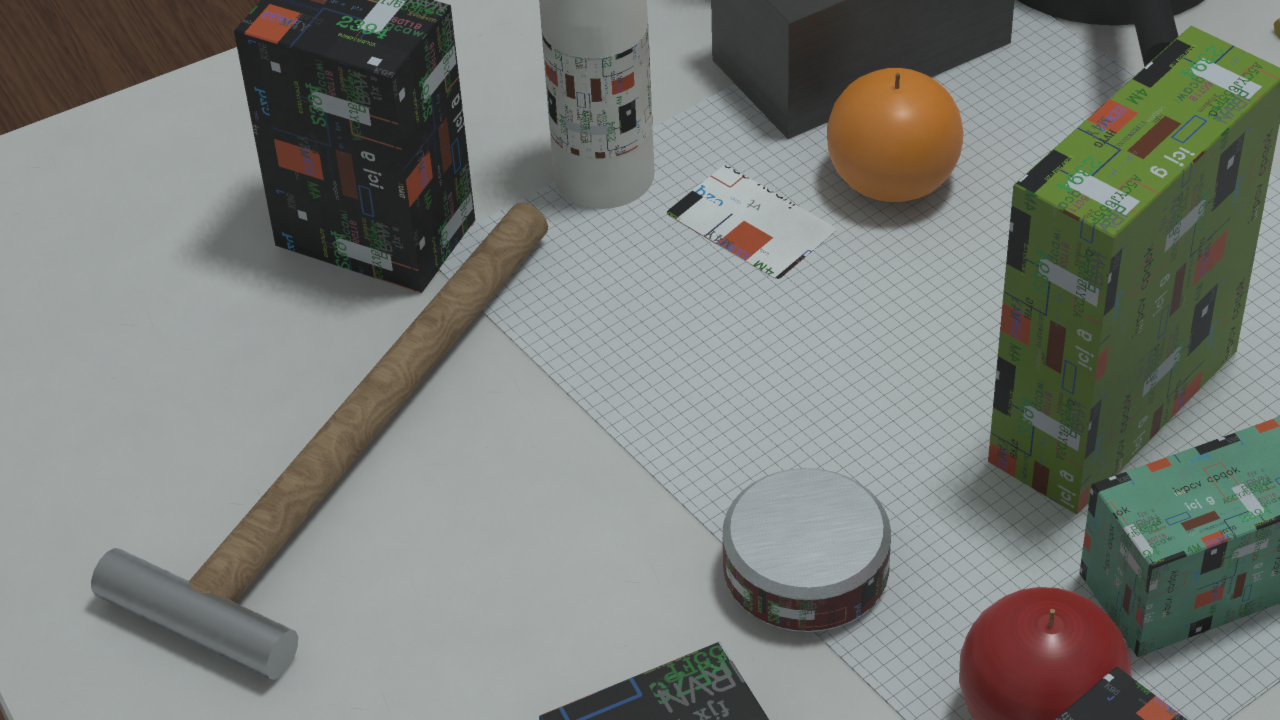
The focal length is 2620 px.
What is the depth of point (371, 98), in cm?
139.5
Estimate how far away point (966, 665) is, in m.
1.240
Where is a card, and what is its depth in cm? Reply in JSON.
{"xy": [751, 222], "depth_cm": 152.2}
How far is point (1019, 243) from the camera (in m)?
1.266
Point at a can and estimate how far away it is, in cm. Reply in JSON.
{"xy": [806, 549], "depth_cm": 131.1}
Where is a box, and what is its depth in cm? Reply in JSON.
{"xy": [360, 132], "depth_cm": 141.9}
